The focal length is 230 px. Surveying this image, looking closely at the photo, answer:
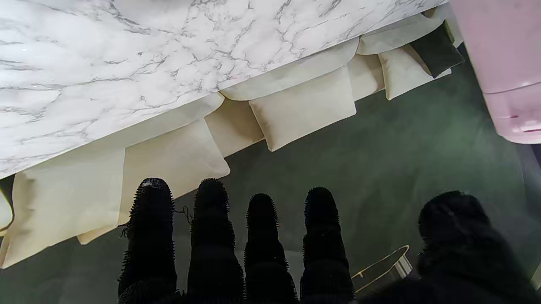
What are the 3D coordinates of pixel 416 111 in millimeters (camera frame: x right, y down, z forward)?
(516, -147, 780)

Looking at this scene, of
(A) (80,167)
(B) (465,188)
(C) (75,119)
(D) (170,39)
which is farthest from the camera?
(B) (465,188)

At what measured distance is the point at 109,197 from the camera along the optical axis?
46.5 cm

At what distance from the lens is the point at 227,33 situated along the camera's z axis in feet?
0.777

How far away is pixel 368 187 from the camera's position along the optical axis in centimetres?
71.0

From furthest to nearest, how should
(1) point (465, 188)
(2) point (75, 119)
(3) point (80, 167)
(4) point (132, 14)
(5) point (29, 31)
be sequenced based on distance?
1. (1) point (465, 188)
2. (3) point (80, 167)
3. (2) point (75, 119)
4. (4) point (132, 14)
5. (5) point (29, 31)

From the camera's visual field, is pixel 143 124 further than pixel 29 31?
Yes

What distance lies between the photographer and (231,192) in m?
0.567

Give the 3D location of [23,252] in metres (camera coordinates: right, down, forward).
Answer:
(-0.428, 0.173, 0.399)

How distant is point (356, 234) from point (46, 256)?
728 millimetres

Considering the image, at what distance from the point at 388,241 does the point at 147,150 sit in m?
0.726

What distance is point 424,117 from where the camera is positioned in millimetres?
790

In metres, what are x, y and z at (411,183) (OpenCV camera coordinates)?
(0.485, 0.093, 0.758)

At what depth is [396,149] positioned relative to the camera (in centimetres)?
74.9

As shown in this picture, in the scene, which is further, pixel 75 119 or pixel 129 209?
pixel 129 209

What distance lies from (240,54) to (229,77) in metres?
0.083

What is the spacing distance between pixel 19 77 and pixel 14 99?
0.122ft

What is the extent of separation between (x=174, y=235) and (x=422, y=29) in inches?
37.74

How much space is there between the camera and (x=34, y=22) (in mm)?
123

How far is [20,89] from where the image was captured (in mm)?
173

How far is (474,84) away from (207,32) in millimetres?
1109

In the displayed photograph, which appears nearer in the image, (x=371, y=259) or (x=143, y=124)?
(x=143, y=124)

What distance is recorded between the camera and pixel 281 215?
2.035 feet
